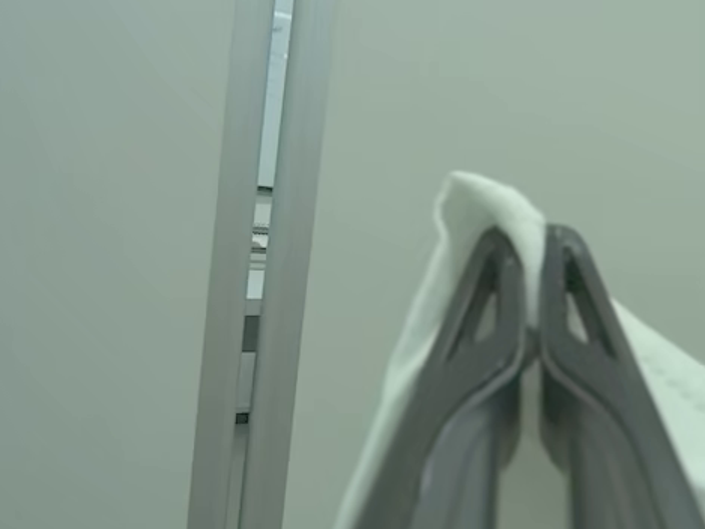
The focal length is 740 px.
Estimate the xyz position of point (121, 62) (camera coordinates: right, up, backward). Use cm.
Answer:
(-17.9, 16.0, -61.0)

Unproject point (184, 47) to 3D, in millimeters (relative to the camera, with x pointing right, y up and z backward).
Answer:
(-135, 179, -623)

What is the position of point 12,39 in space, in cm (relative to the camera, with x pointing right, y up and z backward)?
(-24.6, 16.7, -58.2)

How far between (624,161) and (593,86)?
94 mm

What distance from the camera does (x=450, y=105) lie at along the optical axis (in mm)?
702

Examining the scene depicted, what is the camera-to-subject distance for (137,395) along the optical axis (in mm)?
646

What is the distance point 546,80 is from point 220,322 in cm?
39.8

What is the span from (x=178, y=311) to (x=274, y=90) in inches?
7.98

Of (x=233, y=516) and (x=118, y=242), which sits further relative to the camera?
(x=233, y=516)

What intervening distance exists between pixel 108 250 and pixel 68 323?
0.207ft

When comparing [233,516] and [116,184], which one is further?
[233,516]

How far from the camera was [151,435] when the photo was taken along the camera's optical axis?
0.653 m

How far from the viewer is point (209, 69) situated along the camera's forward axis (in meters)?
0.633

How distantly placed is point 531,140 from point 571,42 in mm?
117

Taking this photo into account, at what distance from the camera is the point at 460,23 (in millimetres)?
694

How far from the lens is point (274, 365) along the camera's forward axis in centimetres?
68.2

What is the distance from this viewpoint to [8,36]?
58.1cm

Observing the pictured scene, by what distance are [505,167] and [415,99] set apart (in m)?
0.117

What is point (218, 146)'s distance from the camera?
2.110 ft

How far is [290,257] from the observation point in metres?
0.672

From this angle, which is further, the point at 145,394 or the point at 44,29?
the point at 145,394
